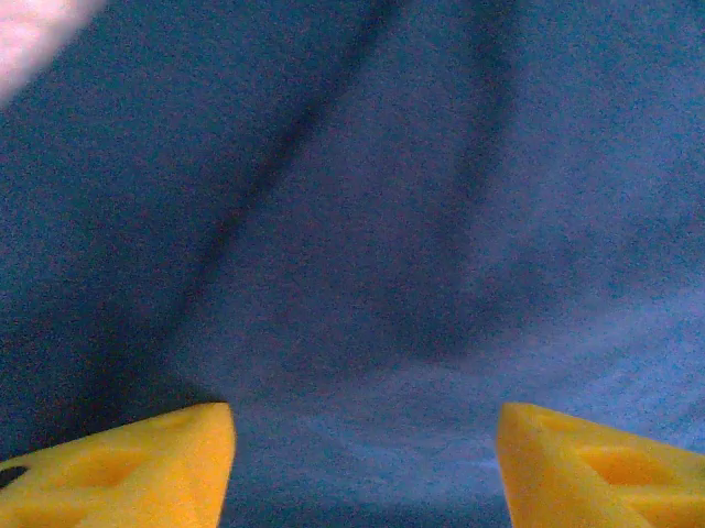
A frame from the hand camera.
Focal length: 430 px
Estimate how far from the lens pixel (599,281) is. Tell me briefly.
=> Maybe 0.104 m.
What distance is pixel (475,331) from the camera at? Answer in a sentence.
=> I'd say 0.102 m.
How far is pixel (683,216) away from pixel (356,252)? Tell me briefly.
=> ~0.081 m
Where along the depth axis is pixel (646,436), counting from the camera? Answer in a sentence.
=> It's about 0.149 m away.
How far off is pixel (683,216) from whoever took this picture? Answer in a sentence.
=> I'd estimate 0.103 m.
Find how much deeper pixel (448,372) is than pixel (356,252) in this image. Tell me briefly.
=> By about 0.023 m.
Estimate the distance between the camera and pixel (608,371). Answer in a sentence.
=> It's about 0.126 m away.
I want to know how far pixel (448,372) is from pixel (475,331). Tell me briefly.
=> Estimated: 0.013 m.
